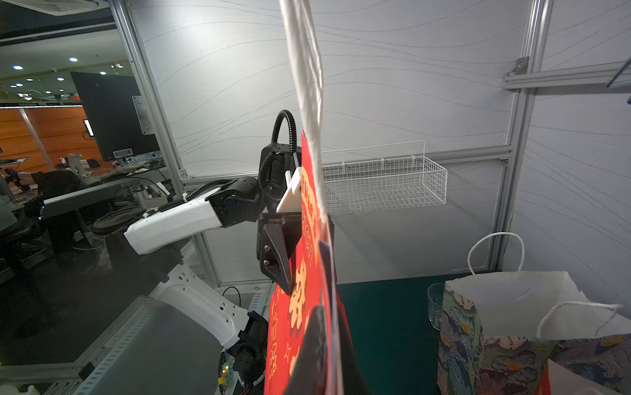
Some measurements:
offset to the floral-patterned paper bag at column 494, row 349, gripper frame	0.238 m right; 0.235 m down; 0.126 m forward
